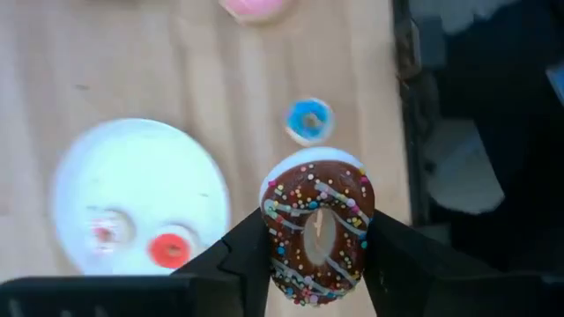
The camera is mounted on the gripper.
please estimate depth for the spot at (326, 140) 309 mm
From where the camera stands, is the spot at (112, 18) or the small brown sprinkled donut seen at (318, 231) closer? the small brown sprinkled donut seen at (318, 231)
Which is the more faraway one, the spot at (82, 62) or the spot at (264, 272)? the spot at (82, 62)
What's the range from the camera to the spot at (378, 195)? 311 mm
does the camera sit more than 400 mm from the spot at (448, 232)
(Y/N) N
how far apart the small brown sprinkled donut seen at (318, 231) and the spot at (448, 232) 283 mm
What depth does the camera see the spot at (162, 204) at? 320 mm
